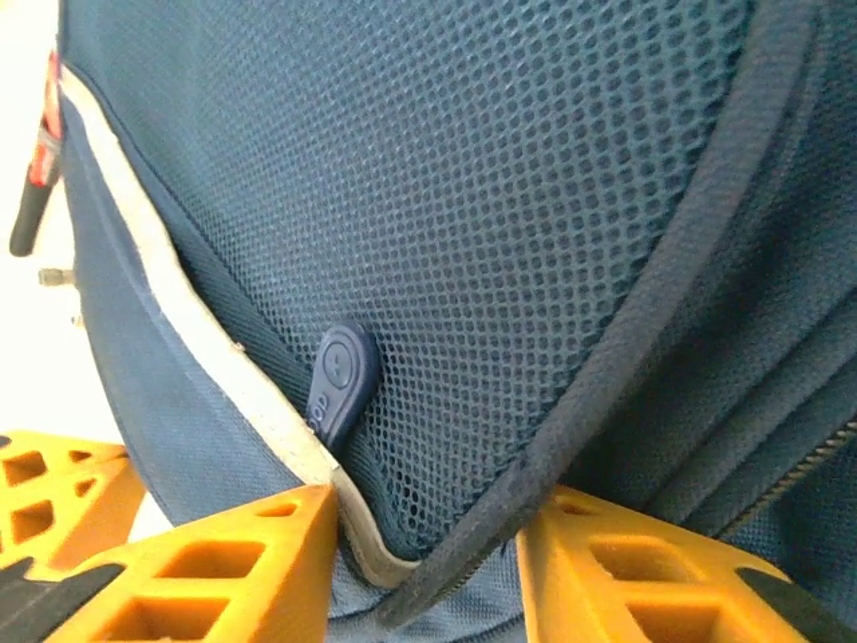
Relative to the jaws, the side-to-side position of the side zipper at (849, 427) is 0.054 meters to the right.
